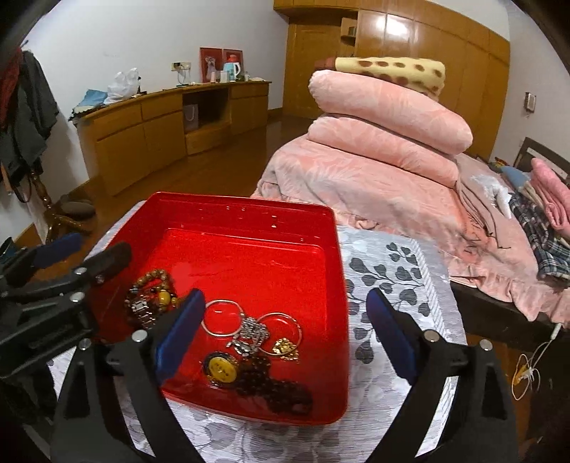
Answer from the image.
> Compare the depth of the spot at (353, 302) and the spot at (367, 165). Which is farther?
The spot at (367, 165).
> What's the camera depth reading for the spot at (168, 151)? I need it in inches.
Approximately 56.6 inches.
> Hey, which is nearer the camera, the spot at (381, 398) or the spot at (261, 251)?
The spot at (381, 398).
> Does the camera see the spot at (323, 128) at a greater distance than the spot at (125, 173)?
No.
